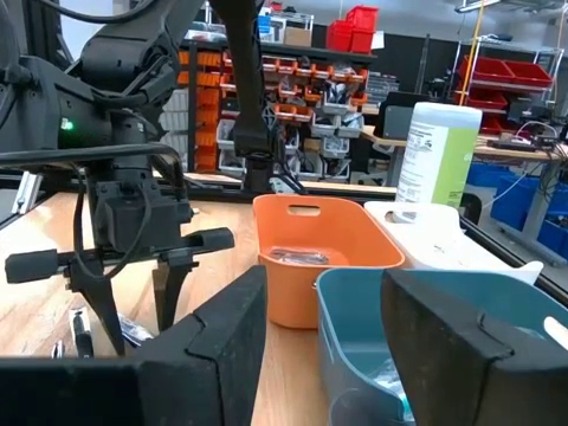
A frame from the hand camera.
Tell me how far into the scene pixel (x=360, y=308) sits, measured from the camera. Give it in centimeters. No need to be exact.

Pixel (x=360, y=308) sits about 35 centimeters away.

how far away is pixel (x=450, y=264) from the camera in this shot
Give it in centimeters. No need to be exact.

About 43 centimeters.

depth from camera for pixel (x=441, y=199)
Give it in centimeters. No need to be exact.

Depth: 64 centimeters.

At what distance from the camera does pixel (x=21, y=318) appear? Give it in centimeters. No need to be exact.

The depth is 36 centimeters.

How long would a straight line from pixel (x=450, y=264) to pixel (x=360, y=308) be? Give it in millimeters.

Around 142 millimeters.

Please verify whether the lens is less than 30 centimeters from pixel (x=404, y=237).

No.

